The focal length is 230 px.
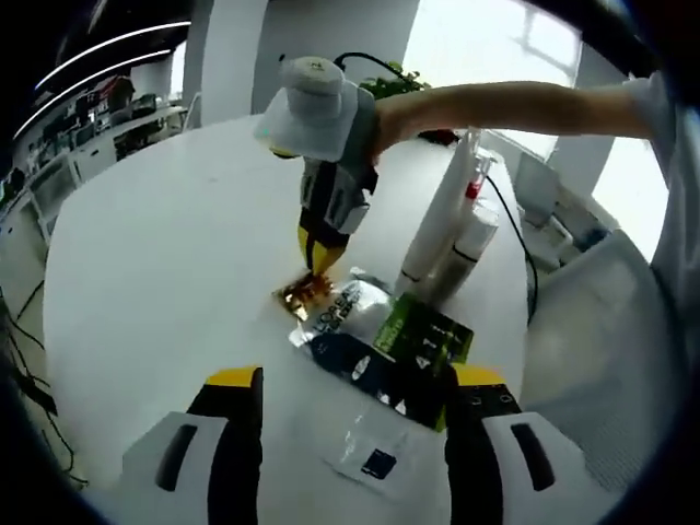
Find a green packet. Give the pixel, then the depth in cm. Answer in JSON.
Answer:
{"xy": [421, 341], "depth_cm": 21.2}

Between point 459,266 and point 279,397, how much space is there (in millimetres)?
195

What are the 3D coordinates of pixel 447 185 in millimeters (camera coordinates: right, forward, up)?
(70, 158, 58)

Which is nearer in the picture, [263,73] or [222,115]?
[222,115]

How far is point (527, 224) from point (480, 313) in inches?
65.96

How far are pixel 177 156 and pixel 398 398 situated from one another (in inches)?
28.41

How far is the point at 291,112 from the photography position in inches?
4.70

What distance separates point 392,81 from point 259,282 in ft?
3.346

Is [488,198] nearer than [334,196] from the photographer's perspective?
No

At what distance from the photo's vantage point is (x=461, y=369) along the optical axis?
0.310 feet

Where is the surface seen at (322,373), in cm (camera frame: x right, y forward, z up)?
(-2.8, 17.8, -9.4)

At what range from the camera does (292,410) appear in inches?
5.90

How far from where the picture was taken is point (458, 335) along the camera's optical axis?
22.3cm

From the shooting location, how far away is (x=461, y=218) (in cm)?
18.6

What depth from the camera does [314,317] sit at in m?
0.212

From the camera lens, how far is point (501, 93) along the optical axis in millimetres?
136

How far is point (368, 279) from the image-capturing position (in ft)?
0.853

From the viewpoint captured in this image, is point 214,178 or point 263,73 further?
point 263,73
